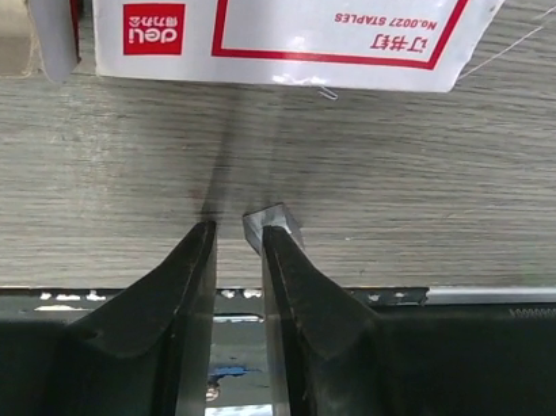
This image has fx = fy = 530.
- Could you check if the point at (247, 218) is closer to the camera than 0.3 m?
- Yep.
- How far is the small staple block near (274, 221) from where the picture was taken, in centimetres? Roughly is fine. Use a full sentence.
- From the viewpoint of this photo, the small staple block near (274, 221) is 15 cm away.
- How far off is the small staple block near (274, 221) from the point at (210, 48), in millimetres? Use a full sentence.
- The distance from the point at (210, 48) to the small staple block near (274, 221) is 69 mm.
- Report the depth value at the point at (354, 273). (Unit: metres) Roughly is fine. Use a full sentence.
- From where the picture was taken, the point at (354, 273) is about 0.19 m away.
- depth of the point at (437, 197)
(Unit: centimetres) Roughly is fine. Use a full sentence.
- Seen from the camera, the point at (437, 197) lies at a depth of 16 cm.
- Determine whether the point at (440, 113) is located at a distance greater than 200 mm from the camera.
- Nope.
